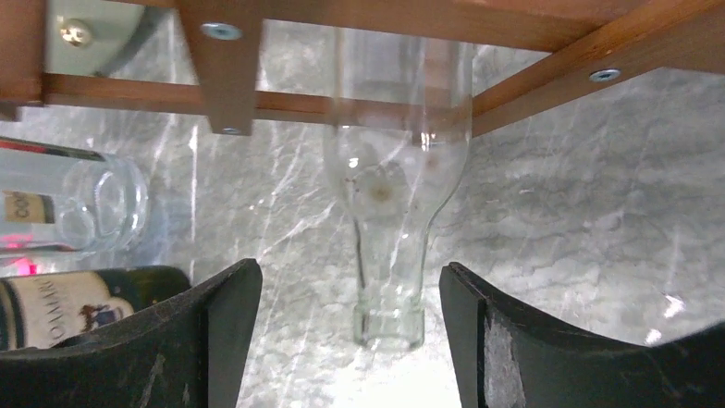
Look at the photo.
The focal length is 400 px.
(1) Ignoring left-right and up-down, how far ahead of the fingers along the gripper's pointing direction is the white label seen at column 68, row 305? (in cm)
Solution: Moving straight along its axis, the tool tip reaches the level of the white label seen at column 68, row 305 after 3.9 cm.
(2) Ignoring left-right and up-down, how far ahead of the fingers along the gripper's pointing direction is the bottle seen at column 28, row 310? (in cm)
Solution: Moving straight along its axis, the tool tip reaches the level of the bottle seen at column 28, row 310 after 2.8 cm.
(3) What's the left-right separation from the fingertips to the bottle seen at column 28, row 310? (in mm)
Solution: Relative to the jaws, the side-to-side position of the bottle seen at column 28, row 310 is 194 mm left.
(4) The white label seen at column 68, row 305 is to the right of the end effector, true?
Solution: No
